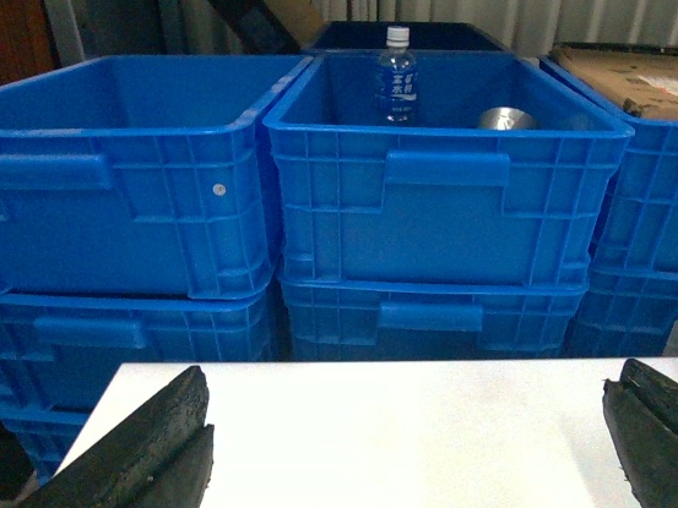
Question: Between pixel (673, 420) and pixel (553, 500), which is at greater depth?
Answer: pixel (553, 500)

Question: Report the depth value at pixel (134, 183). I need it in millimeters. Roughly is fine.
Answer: 420mm

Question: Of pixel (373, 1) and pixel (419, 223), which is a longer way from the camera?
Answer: pixel (373, 1)

